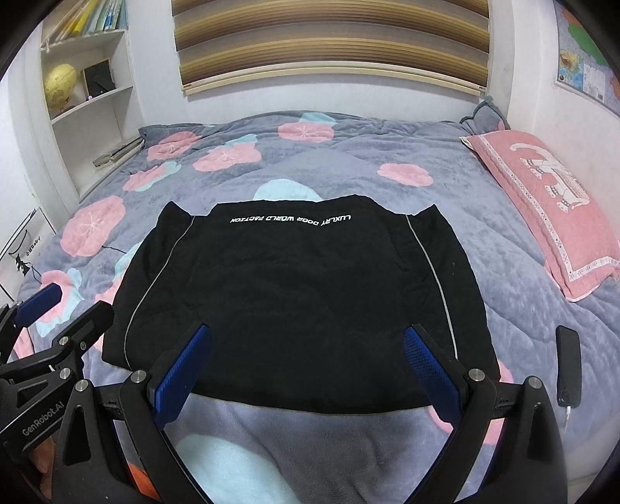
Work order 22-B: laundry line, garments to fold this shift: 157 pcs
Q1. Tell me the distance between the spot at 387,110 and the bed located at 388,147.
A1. About 313 mm.

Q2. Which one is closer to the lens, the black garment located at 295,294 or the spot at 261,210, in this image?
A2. The black garment located at 295,294.

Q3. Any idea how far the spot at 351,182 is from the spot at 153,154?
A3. About 896 mm.

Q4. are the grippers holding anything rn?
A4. No, the blue-padded grippers look open and empty, just positioned over the bed.

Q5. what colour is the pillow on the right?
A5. pink with white trim

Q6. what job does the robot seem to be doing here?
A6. It looks like it's folding a black garment laid out on the bed.

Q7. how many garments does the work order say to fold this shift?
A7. The work order says 157 pieces.

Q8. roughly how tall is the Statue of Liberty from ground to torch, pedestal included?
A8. It's about 93 metres tall, including the pedestal.

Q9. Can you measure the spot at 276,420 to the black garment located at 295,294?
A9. About 144 mm.

